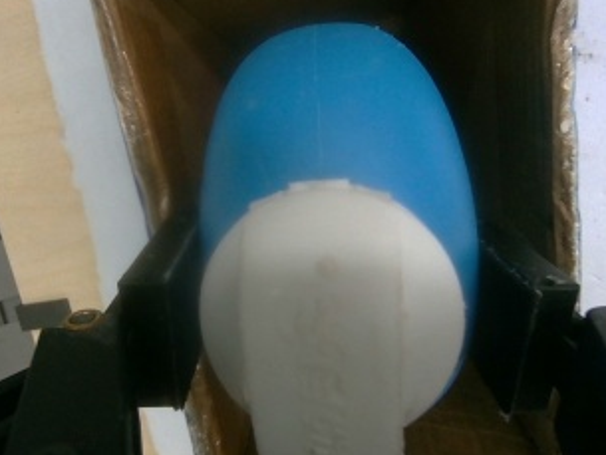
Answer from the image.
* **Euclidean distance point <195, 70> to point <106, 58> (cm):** 4.7
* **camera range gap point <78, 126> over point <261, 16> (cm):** 10.2
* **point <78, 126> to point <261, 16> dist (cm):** 16.6
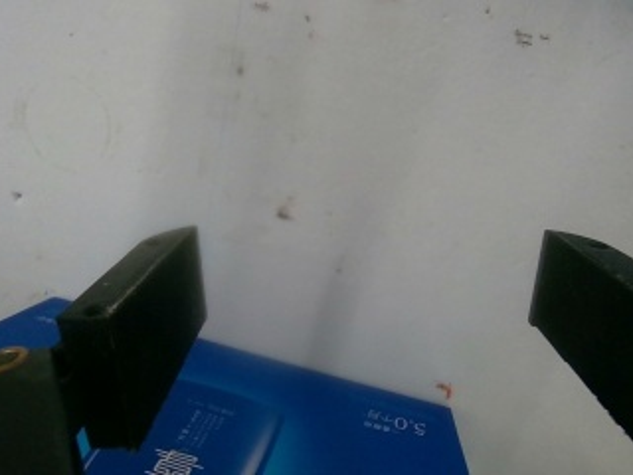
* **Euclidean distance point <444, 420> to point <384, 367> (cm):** 4.1
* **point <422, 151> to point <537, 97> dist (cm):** 5.9
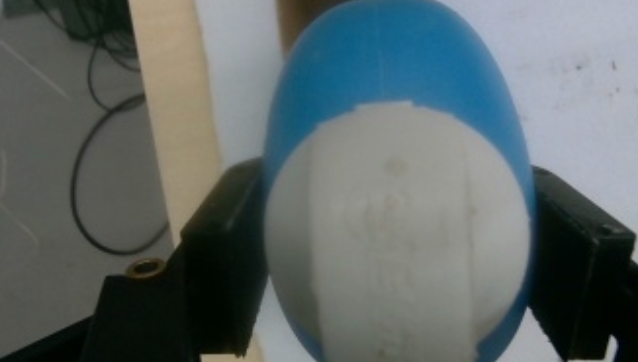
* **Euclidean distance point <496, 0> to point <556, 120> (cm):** 13.1
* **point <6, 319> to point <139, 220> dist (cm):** 53.7
